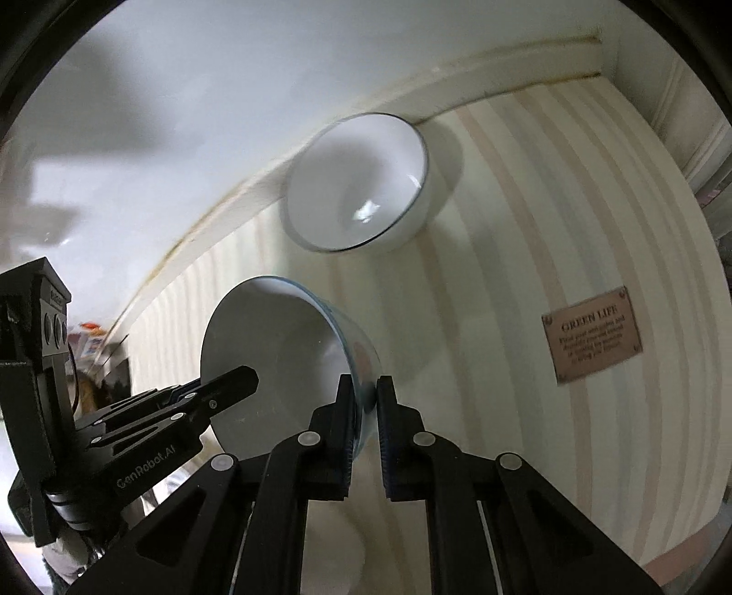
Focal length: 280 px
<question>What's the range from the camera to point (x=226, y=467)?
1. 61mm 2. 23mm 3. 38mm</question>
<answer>1. 61mm</answer>
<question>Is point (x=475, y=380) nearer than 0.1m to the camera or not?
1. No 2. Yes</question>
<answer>1. No</answer>
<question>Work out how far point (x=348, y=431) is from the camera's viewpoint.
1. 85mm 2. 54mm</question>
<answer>1. 85mm</answer>
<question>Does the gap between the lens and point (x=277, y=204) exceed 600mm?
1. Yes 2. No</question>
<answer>2. No</answer>
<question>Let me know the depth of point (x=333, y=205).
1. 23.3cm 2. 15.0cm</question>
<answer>1. 23.3cm</answer>
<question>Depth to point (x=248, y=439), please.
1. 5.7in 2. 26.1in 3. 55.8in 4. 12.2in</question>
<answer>1. 5.7in</answer>
